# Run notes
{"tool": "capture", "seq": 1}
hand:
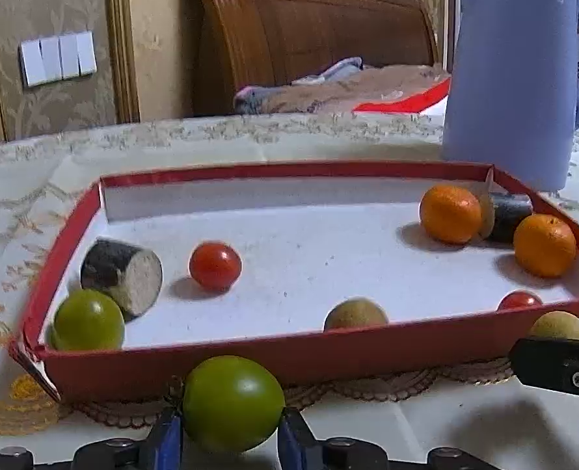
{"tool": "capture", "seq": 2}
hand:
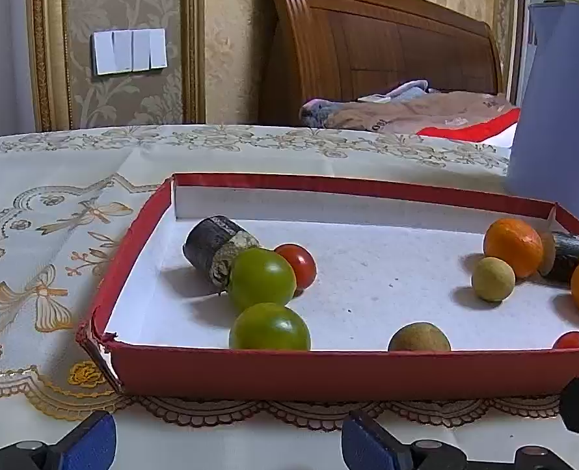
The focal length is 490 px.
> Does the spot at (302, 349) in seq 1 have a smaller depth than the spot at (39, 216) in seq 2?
yes
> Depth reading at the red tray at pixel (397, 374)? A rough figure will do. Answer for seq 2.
18 centimetres
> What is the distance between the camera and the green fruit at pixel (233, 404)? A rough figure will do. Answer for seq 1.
14 centimetres
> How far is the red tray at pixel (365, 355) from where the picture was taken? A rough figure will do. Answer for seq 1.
19 centimetres
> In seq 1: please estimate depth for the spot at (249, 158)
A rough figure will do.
47 centimetres
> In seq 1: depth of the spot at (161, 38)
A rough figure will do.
112 centimetres
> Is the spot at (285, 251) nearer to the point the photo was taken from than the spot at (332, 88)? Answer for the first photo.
yes
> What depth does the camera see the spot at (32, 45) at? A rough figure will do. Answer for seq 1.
80 centimetres
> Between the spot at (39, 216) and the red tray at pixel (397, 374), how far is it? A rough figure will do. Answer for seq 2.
30 centimetres
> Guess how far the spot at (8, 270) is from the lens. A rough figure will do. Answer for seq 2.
27 centimetres
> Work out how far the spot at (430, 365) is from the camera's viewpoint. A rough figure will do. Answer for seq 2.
18 centimetres
